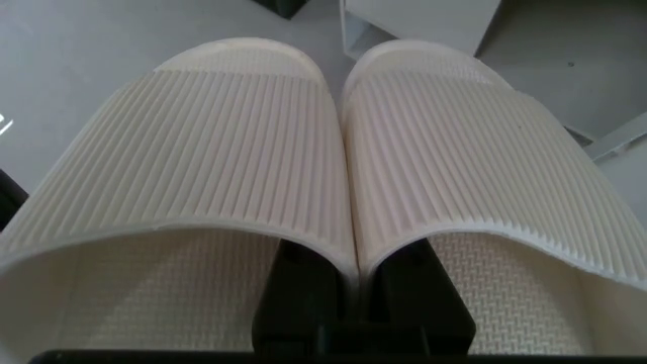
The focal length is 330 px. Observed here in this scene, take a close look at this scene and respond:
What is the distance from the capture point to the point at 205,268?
13.1cm

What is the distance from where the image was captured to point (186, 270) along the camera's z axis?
130 millimetres

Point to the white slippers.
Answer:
[344, 182]
